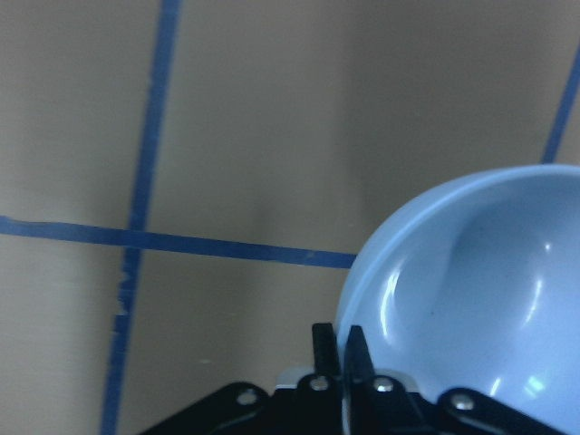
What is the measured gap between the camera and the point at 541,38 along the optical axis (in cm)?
25.4

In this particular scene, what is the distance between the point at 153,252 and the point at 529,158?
0.797 feet

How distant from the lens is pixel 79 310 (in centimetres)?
24.5

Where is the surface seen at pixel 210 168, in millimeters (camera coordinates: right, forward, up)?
(-46, 239, 29)

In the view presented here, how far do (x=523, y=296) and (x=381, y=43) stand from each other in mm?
154

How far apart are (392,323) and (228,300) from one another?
104mm

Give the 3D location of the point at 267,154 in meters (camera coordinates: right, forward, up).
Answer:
(-0.014, 0.242, 0.037)

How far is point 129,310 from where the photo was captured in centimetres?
25.1

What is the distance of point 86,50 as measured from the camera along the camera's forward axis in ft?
0.702

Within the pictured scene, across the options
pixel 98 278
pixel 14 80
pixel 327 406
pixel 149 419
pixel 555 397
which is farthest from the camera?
pixel 149 419

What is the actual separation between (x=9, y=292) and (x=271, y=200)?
15.6 cm

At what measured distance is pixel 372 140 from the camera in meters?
0.251

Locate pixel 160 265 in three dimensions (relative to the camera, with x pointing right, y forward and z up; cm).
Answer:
(-7.7, 24.7, -2.7)

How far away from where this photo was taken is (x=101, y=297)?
0.246 metres

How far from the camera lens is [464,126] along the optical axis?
0.848 ft

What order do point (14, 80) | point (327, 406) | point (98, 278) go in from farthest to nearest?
point (98, 278), point (14, 80), point (327, 406)

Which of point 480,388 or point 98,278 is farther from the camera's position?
point 98,278

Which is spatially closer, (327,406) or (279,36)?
(327,406)

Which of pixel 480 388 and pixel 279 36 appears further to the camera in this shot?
pixel 279 36

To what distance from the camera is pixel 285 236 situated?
0.256 metres

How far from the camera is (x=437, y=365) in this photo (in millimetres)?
206

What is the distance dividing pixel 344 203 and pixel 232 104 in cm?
8.8

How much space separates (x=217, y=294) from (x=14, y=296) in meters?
0.113
